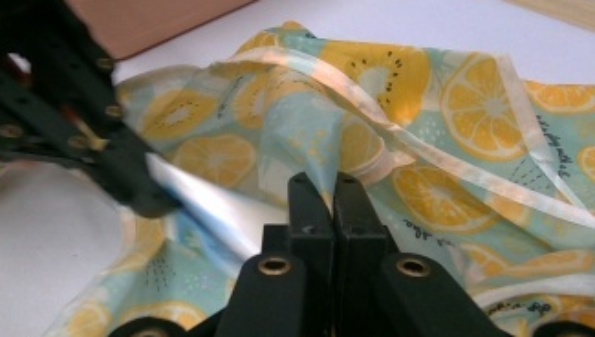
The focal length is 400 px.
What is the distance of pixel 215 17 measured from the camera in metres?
0.340

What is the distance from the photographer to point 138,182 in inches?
6.20

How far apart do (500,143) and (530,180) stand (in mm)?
23

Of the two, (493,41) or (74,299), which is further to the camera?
(493,41)

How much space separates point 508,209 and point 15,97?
211 mm

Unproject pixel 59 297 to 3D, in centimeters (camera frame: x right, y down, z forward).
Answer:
(-11.5, 6.2, 18.6)

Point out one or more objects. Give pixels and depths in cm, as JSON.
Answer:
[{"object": "packet", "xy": [204, 213], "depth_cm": 15.7}]

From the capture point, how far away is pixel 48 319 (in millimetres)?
179

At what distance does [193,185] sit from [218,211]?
15mm

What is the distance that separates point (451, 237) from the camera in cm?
18.5

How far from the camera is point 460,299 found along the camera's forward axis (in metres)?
0.062

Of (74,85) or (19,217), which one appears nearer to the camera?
(74,85)

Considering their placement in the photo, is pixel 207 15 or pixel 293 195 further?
pixel 207 15

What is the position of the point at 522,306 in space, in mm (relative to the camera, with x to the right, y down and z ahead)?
(82, 50, 147)

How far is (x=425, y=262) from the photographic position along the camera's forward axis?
71 millimetres

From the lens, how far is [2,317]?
0.593ft

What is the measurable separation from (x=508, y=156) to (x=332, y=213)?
154mm

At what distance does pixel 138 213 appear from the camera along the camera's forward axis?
167 mm
